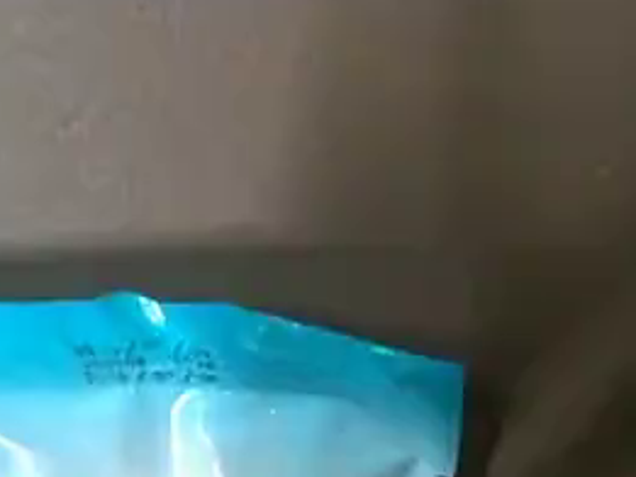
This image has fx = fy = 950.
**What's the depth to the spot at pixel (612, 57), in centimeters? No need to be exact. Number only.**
12

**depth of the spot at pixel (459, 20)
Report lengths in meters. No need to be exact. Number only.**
0.12

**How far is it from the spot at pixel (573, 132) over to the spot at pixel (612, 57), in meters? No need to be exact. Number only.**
0.01

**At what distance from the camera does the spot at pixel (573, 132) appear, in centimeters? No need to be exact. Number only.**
12

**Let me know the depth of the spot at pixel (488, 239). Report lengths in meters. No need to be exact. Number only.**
0.13

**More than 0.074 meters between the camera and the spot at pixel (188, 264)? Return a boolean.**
true

